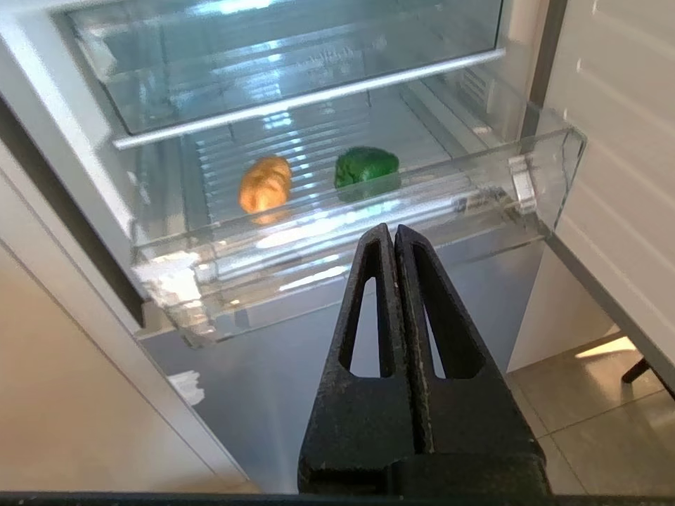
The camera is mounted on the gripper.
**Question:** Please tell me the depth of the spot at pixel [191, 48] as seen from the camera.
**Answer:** 19 inches.

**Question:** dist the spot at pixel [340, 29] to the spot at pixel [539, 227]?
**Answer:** 14 inches.

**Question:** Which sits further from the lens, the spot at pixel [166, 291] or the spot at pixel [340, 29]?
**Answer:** The spot at pixel [340, 29].

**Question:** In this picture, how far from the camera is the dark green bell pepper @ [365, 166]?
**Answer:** 24 inches.

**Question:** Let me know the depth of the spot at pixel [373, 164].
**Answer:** 24 inches.

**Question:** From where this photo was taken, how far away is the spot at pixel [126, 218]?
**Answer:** 23 inches.

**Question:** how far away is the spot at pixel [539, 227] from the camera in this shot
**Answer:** 24 inches.

